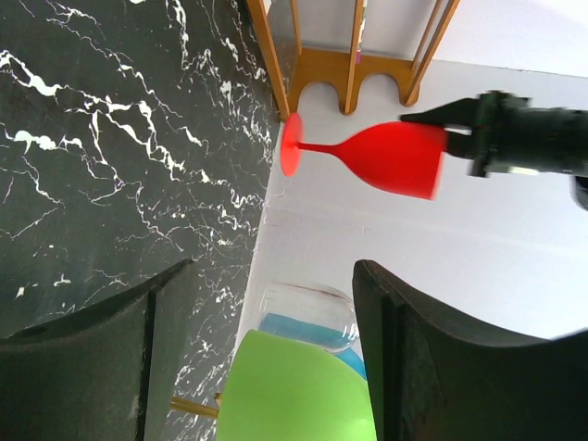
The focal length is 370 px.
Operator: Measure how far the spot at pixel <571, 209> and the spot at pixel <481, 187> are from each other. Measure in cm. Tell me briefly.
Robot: Best guess: 19.7 cm.
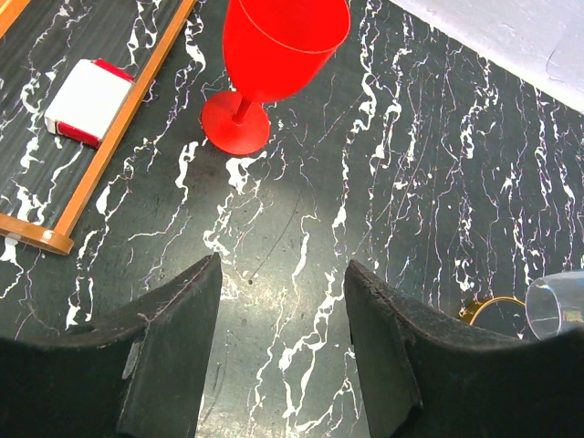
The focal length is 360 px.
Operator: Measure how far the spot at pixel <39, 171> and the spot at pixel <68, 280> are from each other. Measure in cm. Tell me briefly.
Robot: Best guess: 9.8 cm.
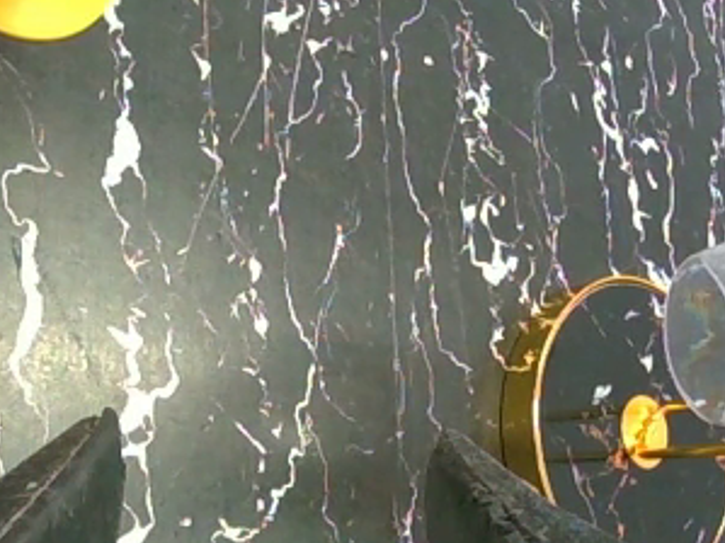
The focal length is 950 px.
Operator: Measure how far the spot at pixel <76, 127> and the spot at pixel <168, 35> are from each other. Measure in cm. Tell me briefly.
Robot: Best guess: 5.8 cm.
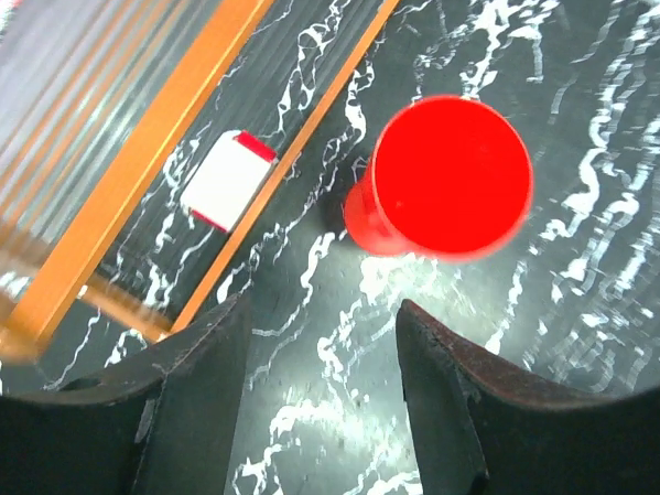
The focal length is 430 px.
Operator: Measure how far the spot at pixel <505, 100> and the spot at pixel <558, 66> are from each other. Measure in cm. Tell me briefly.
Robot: Best guess: 6.0 cm.
